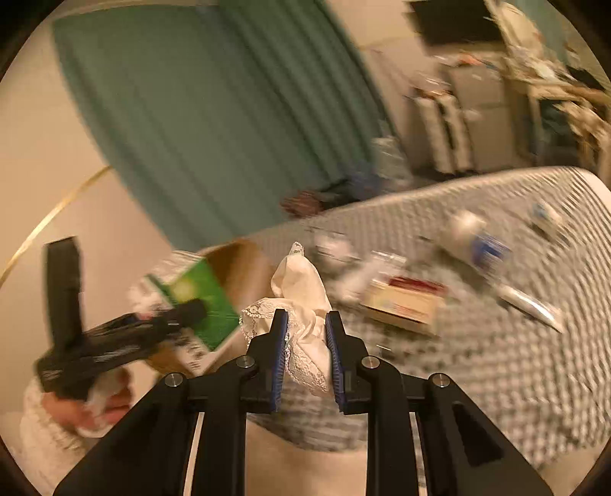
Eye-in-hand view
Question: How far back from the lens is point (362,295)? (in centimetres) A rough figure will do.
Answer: around 38 cm

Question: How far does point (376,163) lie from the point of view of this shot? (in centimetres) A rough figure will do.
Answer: around 149 cm

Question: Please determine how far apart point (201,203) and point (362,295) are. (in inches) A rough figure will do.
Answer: around 39 in

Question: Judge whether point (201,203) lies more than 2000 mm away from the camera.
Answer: no

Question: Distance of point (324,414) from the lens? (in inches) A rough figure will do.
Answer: around 11 in

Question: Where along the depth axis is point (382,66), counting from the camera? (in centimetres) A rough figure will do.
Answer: around 132 cm

